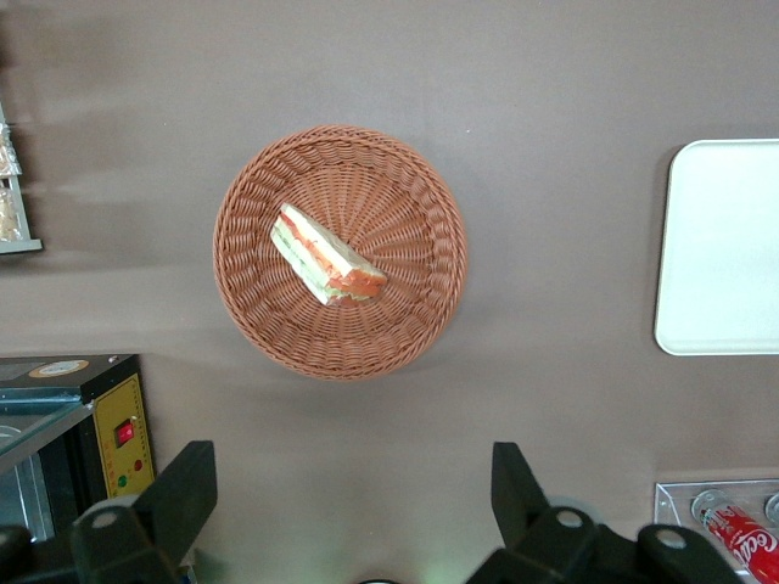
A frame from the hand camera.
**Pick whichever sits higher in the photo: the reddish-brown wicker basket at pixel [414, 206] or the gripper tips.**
The reddish-brown wicker basket at pixel [414, 206]

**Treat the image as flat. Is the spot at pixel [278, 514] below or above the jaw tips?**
Below

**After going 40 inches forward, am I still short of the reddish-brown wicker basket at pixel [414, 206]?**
No

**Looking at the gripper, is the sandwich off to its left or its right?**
Left

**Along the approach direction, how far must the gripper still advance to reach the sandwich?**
About 13.3 inches

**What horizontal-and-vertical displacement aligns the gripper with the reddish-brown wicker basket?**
Right by 1.6 inches, then up by 3.7 inches

